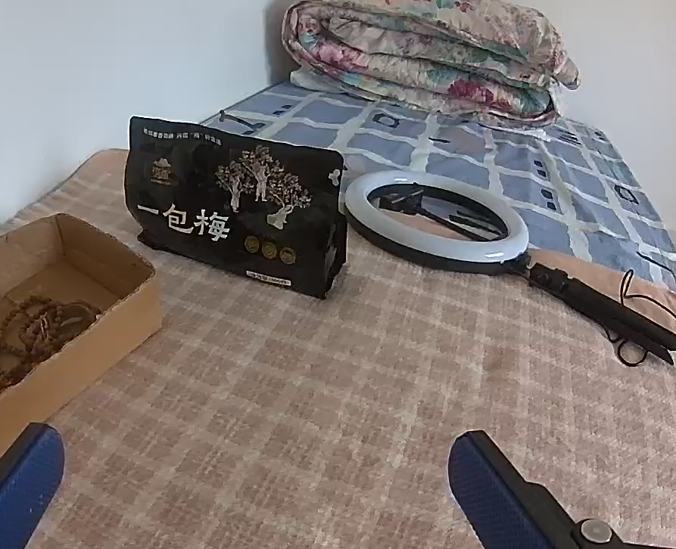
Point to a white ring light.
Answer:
(438, 218)

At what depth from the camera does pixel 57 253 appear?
429 mm

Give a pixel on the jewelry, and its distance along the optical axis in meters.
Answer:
[6,348], 0.331 meters

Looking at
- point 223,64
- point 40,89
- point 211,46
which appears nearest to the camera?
point 40,89

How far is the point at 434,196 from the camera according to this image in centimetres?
70.1

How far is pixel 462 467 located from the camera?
0.347 ft

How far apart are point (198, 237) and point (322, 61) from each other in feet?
2.697

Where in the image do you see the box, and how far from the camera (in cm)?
(111,311), 31.7 cm

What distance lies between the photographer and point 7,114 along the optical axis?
18.03 inches

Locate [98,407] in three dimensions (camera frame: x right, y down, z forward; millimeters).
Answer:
(-183, 105, 316)

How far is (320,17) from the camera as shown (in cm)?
104.2

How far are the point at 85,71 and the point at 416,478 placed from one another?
0.674 meters

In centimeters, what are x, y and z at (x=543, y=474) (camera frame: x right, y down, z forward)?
(17.0, 15.3, 32.1)

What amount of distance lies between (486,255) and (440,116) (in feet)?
2.307

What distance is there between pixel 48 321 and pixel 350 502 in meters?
0.287

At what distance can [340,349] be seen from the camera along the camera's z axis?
0.405 meters

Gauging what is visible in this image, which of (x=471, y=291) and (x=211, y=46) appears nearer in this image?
(x=471, y=291)

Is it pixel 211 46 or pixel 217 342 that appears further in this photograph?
pixel 211 46

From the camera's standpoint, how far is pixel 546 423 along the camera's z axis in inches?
14.33

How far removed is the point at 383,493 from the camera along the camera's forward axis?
296 millimetres
